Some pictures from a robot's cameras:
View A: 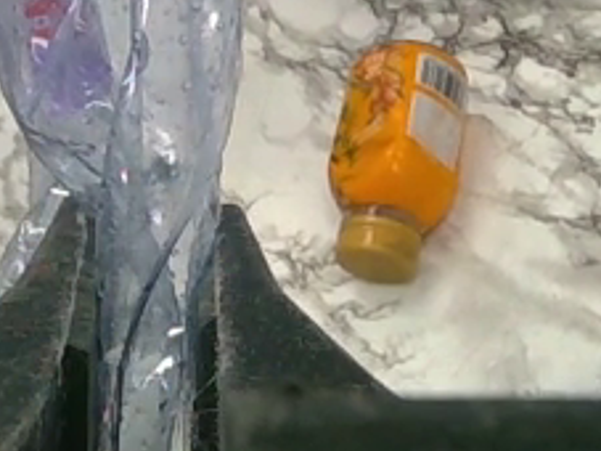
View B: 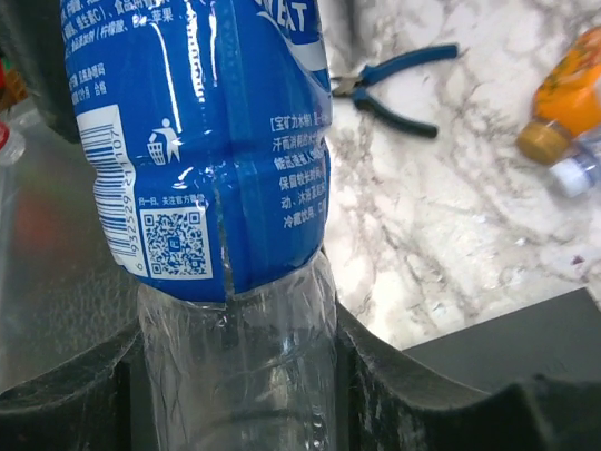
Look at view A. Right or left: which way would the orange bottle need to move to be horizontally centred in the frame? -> left
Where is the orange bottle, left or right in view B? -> right
